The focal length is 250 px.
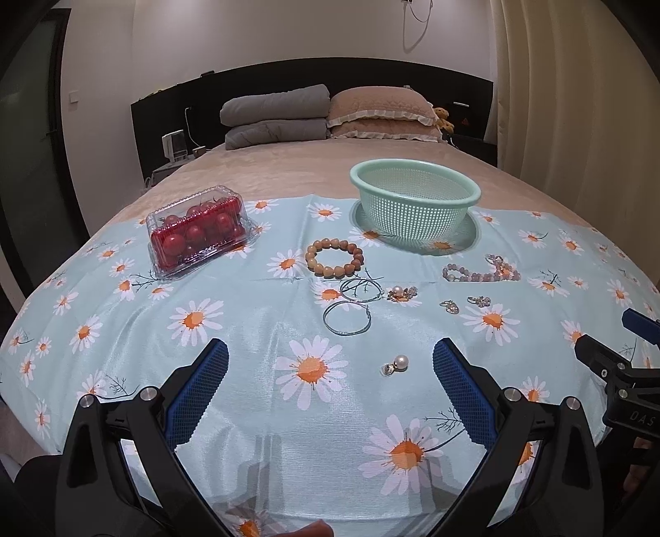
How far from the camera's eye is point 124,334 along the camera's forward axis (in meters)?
0.21

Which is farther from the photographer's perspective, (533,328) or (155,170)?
(155,170)

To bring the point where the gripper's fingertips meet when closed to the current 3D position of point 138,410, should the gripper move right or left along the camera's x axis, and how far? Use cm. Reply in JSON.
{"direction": "left", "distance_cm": 5.8}

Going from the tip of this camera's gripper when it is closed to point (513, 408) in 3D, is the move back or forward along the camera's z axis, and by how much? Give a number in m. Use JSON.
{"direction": "back", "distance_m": 0.076}

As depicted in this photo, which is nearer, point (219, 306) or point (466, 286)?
point (219, 306)

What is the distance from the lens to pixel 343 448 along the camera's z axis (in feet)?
0.47

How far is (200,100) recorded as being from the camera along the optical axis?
1.43 metres

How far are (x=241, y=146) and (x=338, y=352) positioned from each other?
140.5cm

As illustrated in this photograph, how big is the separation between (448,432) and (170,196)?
0.81 meters

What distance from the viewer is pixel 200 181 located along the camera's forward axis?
71.9 cm

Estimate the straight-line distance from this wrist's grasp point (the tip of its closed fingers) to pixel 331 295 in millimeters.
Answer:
135

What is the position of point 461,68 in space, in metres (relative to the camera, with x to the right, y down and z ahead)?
(1.030, -1.565, 1.325)

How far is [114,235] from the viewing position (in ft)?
1.42

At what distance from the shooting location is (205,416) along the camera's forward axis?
0.16 metres

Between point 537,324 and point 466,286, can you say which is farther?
point 466,286

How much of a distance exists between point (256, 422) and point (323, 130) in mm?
1441

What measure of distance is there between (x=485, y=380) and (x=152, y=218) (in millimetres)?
418

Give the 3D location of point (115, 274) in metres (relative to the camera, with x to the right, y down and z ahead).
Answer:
(-0.350, 0.009, 0.306)

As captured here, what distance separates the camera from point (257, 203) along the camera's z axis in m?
0.47

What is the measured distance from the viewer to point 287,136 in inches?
50.38

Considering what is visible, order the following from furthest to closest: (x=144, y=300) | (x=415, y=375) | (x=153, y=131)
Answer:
1. (x=153, y=131)
2. (x=144, y=300)
3. (x=415, y=375)

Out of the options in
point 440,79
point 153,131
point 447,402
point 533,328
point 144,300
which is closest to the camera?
point 447,402

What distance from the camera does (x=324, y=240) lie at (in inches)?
13.28

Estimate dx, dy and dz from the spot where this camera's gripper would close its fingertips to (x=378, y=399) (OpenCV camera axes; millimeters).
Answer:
(37, 62, 39)

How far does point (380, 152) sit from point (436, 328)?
86.7 cm

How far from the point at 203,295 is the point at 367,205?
249mm

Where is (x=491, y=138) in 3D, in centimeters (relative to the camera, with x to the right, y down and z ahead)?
(124.6, -100.9, 148.6)
